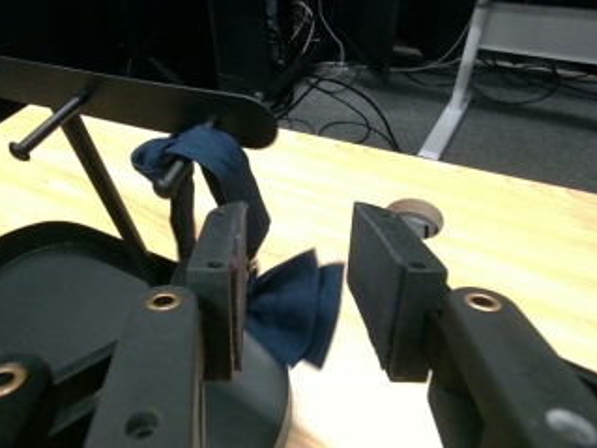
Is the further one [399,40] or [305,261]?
[399,40]

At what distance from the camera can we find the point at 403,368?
3.26 inches

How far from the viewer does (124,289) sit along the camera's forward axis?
31.9 cm

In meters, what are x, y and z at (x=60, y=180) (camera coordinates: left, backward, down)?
(0.263, -0.428, -0.048)

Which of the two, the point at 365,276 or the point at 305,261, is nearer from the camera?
the point at 365,276

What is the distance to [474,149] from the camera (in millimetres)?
1430

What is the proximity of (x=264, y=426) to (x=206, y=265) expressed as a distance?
0.205m

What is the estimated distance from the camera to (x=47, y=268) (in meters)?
0.338

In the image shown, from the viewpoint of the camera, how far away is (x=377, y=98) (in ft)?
5.549

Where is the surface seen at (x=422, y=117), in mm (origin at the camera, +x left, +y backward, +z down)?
(-464, -1581, -405)

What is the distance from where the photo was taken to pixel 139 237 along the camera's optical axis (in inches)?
10.95

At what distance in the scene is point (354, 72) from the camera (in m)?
1.846

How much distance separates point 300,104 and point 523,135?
2.710ft

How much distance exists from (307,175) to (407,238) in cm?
32.6

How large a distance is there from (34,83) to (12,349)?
0.700 feet

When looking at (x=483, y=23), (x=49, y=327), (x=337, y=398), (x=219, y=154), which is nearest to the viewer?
(x=219, y=154)

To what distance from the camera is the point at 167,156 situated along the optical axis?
0.146 meters
